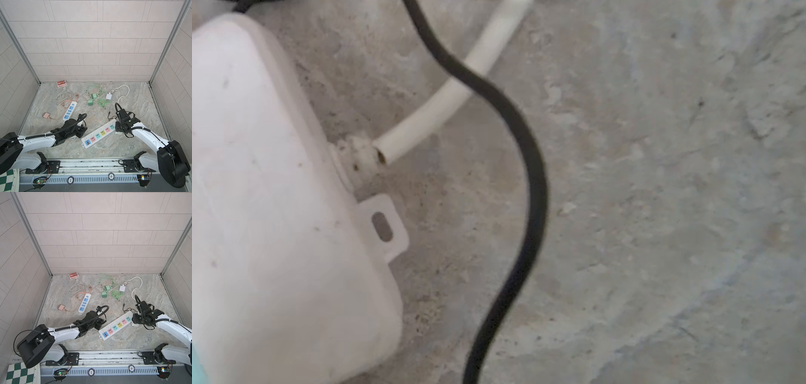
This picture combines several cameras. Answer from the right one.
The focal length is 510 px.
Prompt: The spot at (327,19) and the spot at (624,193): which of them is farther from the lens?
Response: The spot at (624,193), I'd say.

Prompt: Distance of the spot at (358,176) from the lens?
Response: That's 13 cm.

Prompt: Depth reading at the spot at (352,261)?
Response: It's 10 cm away.

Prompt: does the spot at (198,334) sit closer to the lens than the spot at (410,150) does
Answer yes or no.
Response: Yes.

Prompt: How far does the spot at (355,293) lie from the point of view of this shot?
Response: Somewhere near 10 cm.

